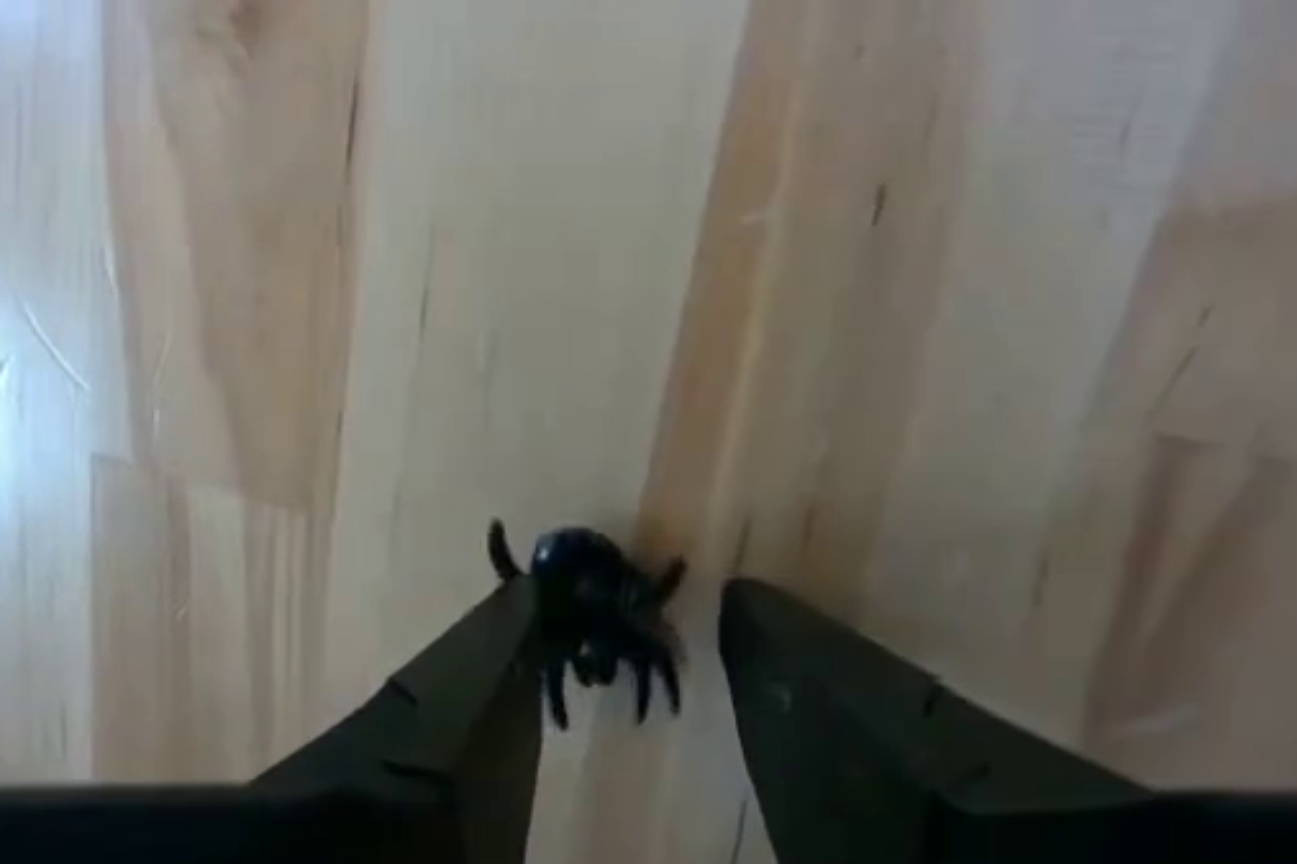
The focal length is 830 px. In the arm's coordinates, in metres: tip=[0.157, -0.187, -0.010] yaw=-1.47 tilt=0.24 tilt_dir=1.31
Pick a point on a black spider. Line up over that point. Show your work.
Black spider: pixel (598, 603)
Spot straight below the gripper: (640, 614)
Offset right in the image: about -0.005 m
Offset up in the image: about 0.002 m
Image right, in the arm's axes = (cos(yaw), sin(yaw)) = (cos(-1.47), sin(-1.47)) = (0.101, -0.995)
Image up, in the arm's axes = (-sin(yaw), cos(yaw)) = (0.995, 0.101)
Move = offset right * image right + offset up * image up = -0.005 * (0.101, -0.995) + 0.002 * (0.995, 0.101) = (0.001, 0.005) m
Target = tip + move = (0.157, -0.187) + (0.001, 0.005) = (0.158, -0.182) m
Length of the move = sqrt(0.001^2 + 0.005^2) = 0.005 m
Lined up to begin with (within 0.02 m)? 0.005 < 0.02, so yes
